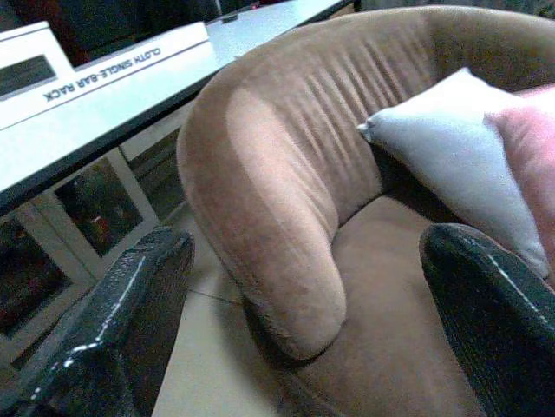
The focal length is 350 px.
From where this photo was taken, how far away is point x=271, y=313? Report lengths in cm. around 45.6 cm
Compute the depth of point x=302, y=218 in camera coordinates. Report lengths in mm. around 513 mm
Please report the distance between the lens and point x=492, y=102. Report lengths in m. around 0.618 m
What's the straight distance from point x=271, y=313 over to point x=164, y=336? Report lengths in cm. around 39.0 cm
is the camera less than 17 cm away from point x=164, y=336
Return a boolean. true
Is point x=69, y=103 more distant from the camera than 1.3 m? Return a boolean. false
